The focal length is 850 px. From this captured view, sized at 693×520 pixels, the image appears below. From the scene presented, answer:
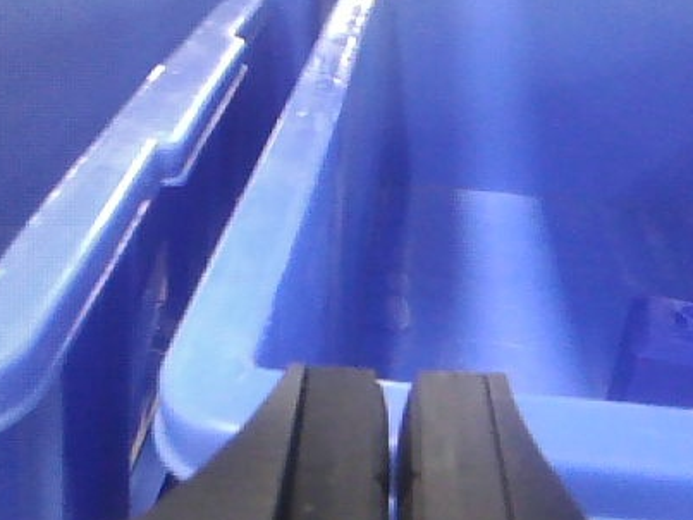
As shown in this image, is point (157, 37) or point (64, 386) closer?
point (64, 386)

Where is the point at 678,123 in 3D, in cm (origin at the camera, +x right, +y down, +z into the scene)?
(22.9, -9.4, 57.8)

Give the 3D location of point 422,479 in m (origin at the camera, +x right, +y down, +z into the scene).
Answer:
(0.008, 0.024, 0.092)

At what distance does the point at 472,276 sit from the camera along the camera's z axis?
0.516m

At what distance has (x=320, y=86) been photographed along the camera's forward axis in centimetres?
30.0

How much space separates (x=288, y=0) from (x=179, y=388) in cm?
35.3

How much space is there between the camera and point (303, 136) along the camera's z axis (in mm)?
258

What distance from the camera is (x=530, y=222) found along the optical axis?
0.581m

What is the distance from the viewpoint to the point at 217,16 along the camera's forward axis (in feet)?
1.264

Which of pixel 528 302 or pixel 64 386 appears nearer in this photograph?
pixel 64 386

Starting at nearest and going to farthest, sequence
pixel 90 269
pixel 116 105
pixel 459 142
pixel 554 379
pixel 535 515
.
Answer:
pixel 535 515
pixel 90 269
pixel 554 379
pixel 116 105
pixel 459 142

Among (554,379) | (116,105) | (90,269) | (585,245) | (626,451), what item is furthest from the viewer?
(585,245)

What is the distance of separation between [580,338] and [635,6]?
229mm

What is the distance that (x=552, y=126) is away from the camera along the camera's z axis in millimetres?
588

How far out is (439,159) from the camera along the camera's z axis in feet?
1.987

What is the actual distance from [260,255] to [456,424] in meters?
0.101

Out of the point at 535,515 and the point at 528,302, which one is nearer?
the point at 535,515

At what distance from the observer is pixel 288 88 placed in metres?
0.496

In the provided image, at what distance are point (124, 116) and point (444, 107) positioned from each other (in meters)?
0.350

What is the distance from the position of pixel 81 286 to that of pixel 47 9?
0.317 metres

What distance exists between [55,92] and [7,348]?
0.345 meters

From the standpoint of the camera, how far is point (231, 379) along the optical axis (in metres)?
0.160

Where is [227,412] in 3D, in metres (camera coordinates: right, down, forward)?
(-0.021, 0.027, 0.152)
